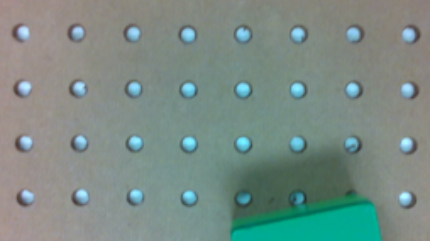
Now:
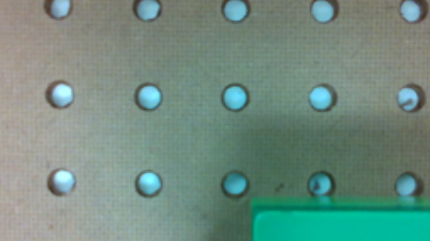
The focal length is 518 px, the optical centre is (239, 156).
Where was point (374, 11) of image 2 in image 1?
[330, 90]
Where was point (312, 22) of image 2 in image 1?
[291, 98]
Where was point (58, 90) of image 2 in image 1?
[133, 140]
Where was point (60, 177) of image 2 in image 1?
[134, 193]
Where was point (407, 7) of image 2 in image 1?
[350, 88]
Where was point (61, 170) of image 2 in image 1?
[135, 189]
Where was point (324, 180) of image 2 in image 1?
[299, 195]
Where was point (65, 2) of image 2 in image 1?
[137, 87]
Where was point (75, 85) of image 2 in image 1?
[144, 137]
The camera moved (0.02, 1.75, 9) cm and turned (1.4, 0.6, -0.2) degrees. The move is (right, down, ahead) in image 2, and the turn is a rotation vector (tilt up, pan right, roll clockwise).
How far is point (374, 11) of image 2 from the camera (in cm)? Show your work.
In image 1: (330, 90)
Lens distortion: small
Corrected for the turn = (330, 90) rotated by (-1.4, -0.6, 0.2) degrees = (324, 103)
Disparity in y = 103 - 11 = 92 px
Pixels from centre = 103 - 156 = -53 px
Depth = (focal length * move down - pixels from centre * move ahead) / disparity = (518 * 1.75 - (-53) * 9) / 92 = (906.5 - (-477)) / 92 = 1383.5 / 92 = 15.0 cm
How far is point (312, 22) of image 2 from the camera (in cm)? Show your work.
In image 1: (291, 98)
Lens distortion: small
Corrected for the turn = (291, 98) rotated by (-1.4, -0.6, 0.2) degrees = (286, 111)
Disparity in y = 111 - 22 = 89 px
Pixels from centre = 111 - 156 = -45 px
Depth = (focal length * move down - pixels from centre * move ahead) / disparity = (518 * 1.75 - (-45) * 9) / 89 = (906.5 - (-405)) / 89 = 1311.5 / 89 = 14.7 cm
